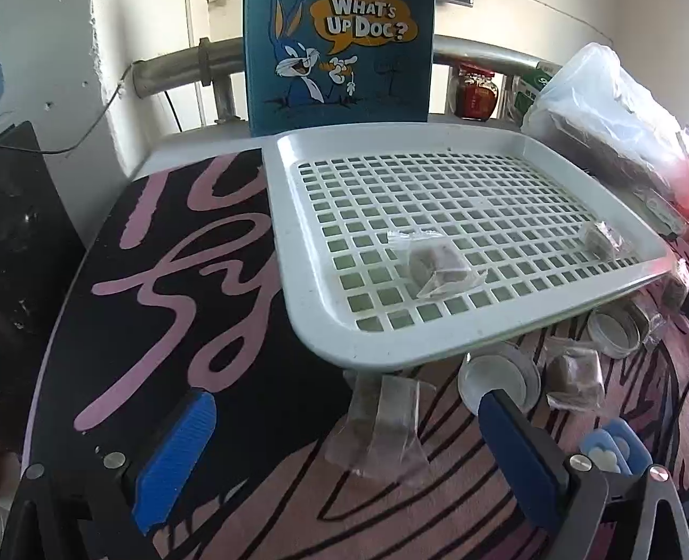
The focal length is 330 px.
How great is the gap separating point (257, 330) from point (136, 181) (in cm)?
26.6

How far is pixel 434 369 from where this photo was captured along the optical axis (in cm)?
14.8

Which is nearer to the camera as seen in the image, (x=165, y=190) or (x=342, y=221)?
(x=342, y=221)

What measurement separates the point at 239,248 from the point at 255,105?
0.858ft

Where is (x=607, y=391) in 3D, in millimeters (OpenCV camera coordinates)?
(147, 60, 132)

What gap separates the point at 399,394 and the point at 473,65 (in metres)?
0.585

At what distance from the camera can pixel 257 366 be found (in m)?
0.148

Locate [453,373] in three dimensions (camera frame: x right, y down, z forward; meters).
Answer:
(0.052, 0.044, 0.146)

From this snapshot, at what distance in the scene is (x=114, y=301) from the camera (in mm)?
174

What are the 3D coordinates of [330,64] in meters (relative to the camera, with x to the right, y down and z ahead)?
(-0.019, -0.286, 0.366)

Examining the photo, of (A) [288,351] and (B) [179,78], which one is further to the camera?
(B) [179,78]

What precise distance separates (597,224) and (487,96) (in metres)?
0.382

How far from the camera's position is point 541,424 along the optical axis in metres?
0.123

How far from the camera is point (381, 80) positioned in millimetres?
391

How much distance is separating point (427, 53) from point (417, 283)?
1.258 ft

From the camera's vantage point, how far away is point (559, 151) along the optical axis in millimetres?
389

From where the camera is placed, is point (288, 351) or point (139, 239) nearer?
point (288, 351)

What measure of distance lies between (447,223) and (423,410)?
0.135 m

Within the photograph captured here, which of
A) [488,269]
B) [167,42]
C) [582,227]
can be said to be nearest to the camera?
[488,269]

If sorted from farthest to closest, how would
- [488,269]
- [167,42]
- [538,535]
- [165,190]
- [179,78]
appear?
[167,42], [179,78], [165,190], [488,269], [538,535]

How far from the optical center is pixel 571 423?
0.398 feet

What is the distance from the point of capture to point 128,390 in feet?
0.433

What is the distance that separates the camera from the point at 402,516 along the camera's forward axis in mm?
99
